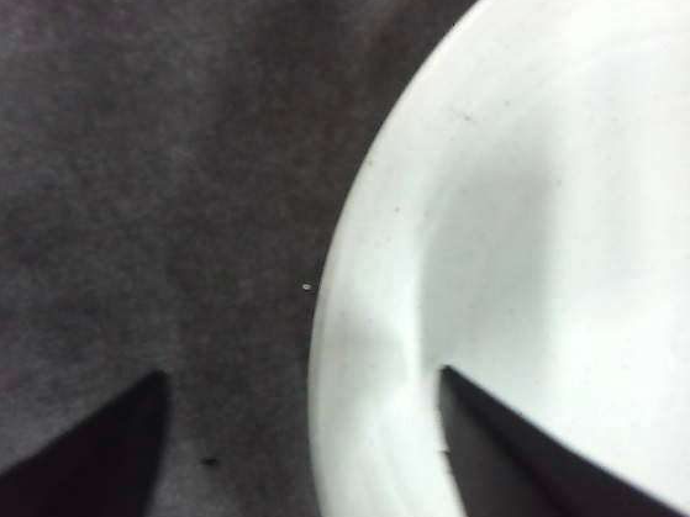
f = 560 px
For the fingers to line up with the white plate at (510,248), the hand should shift 0.049 m to the right.
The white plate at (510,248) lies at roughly 0.135 m from the camera.
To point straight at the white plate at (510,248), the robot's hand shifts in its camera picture up.
